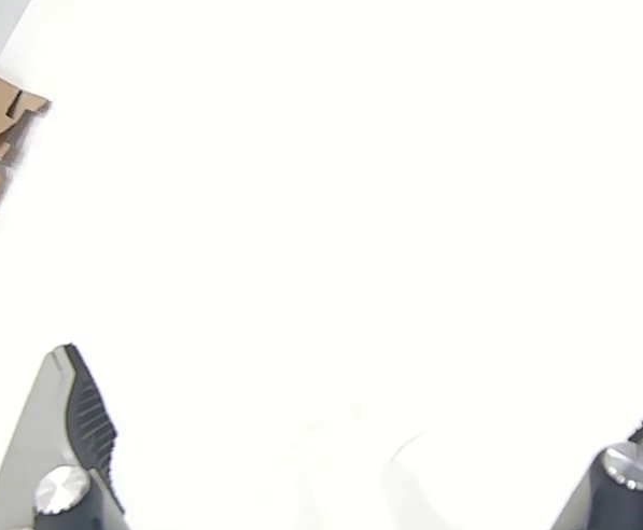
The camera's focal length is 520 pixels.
How much farther than the point at column 617, row 514 is the point at column 304, row 516 from the camera (centimeters)? Digits only.
19.6

How do the point at column 157, row 434 and the point at column 23, row 239 compare, which is closer to the camera?
point at column 157, row 434

Which is further off, the point at column 197, row 515 or the point at column 0, row 342?
point at column 0, row 342

Please report the distance between the lens and the point at column 107, row 206. (in centimeters) Digits only.
43.6

Now find how far the point at column 23, row 239 is from the point at column 157, row 434. (in centimeters) Digits only.
26.0

